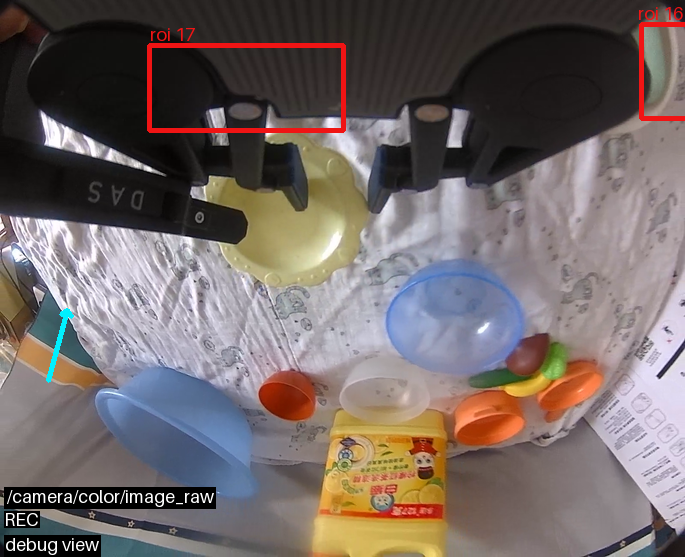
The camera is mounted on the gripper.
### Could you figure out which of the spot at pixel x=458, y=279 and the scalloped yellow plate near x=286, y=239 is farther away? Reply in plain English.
That's the spot at pixel x=458, y=279.

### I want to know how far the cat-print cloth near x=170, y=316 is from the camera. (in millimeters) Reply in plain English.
It's about 329 millimeters away.

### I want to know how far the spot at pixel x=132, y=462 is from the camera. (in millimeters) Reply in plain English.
I'd estimate 439 millimeters.

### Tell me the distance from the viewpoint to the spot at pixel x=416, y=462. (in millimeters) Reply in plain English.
The depth is 319 millimeters.

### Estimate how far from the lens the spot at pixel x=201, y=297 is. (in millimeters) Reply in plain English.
Approximately 302 millimeters.

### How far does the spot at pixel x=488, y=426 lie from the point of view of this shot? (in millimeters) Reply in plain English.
Its depth is about 368 millimeters.

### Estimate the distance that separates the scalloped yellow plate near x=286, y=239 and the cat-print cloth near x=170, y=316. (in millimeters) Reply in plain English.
Close to 227 millimeters.

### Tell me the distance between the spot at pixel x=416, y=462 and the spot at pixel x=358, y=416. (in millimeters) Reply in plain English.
My estimate is 91 millimeters.

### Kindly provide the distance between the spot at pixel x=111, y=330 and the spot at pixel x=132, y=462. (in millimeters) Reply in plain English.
Approximately 289 millimeters.

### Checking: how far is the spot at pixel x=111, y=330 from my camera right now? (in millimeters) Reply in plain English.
I'd estimate 373 millimeters.

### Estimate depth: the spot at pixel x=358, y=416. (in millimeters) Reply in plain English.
Approximately 331 millimeters.

